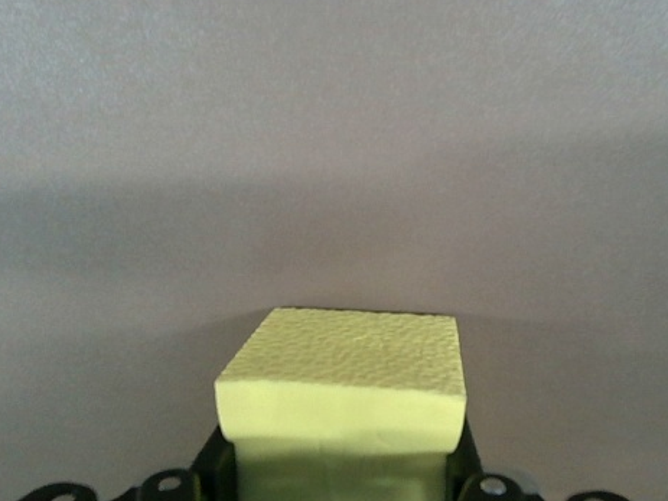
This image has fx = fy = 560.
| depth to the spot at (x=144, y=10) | 171 mm |
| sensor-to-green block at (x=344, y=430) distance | 129 mm |
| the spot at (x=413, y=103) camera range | 168 mm |
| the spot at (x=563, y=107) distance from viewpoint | 162 mm |
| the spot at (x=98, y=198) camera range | 188 mm |
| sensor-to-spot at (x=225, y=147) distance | 178 mm |
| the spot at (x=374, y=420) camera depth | 128 mm |
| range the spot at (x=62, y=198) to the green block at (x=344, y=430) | 124 mm |
